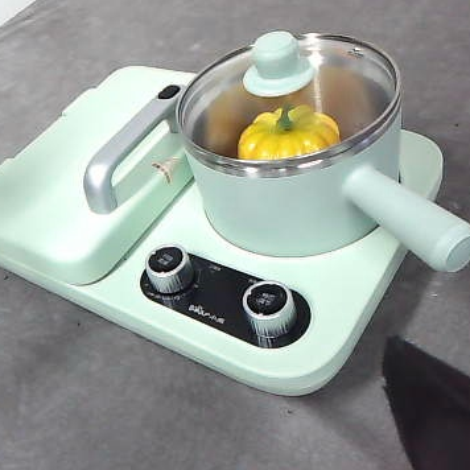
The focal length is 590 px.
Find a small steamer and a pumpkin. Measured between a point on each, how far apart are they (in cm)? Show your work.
Small steamer: pixel (291, 202), depth ~ 39.2 cm
Pumpkin: pixel (287, 135), depth ~ 45.0 cm
Gap in the image plane ~ 5.3 cm
Depth gap = 45.0 - 39.2 = 5.8 cm
Distance = sqrt(gap in the image plane**2 + depth gap**2) = sqrt(5.3**2 + 5.8**2) = 7.9 cm
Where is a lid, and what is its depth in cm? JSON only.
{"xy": [291, 99], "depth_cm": 44.9}
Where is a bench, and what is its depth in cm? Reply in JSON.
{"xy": [61, 431], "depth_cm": 44.4}
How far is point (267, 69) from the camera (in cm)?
40.6
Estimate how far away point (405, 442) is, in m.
0.113
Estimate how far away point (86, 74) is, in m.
0.840
